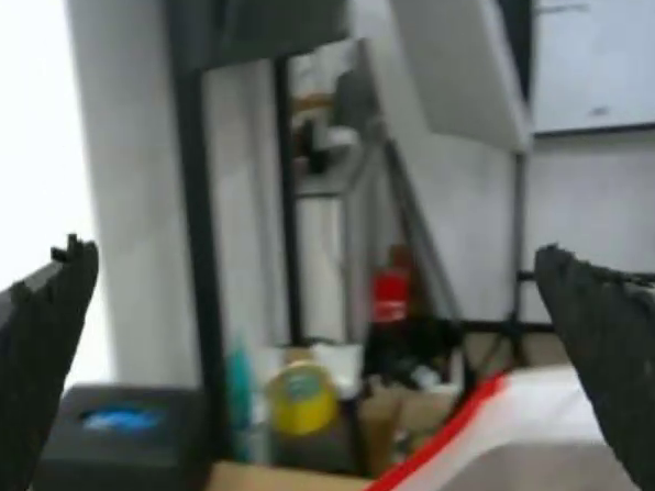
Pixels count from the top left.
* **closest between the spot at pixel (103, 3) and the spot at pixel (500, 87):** the spot at pixel (103, 3)
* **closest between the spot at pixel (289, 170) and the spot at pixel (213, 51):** the spot at pixel (213, 51)
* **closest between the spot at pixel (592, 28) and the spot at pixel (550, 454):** the spot at pixel (550, 454)
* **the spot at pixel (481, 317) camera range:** 306 centimeters
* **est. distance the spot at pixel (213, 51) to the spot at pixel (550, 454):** 63 centimeters
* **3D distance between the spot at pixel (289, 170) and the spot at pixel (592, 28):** 198 centimeters
